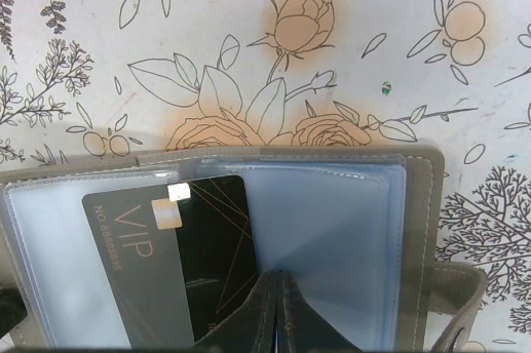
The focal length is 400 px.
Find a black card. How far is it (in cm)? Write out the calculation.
Location: (174, 242)
Opposite edges: (107, 274), (254, 252)
Size in the image = sqrt((254 - 107)^2 + (274 - 252)^2) = 149 px
Physical size ≈ 5.3 cm
Depth = focal length * physical size / size in the image = 400 * 5.3 / 149 = 14.2 cm
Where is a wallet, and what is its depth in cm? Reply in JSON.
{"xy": [375, 285], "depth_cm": 14.0}
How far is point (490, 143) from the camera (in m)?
0.121
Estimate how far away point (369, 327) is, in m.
0.148
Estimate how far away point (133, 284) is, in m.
0.145
